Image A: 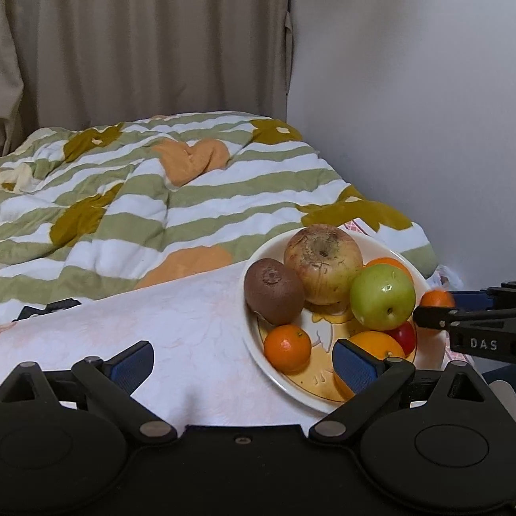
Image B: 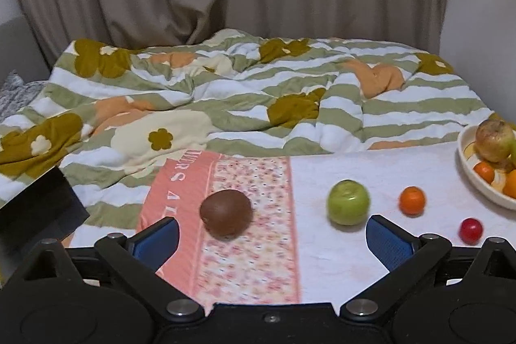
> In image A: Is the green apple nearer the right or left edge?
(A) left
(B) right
(B)
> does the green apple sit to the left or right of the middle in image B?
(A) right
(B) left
(A)
